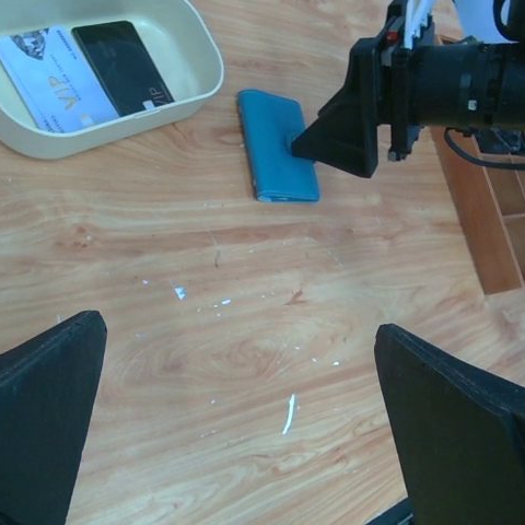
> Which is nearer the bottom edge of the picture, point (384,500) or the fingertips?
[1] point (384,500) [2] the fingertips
[1] point (384,500)
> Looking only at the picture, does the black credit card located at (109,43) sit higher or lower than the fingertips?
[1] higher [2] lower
[1] higher
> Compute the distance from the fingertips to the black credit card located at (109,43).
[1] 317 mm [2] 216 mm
[1] 317 mm
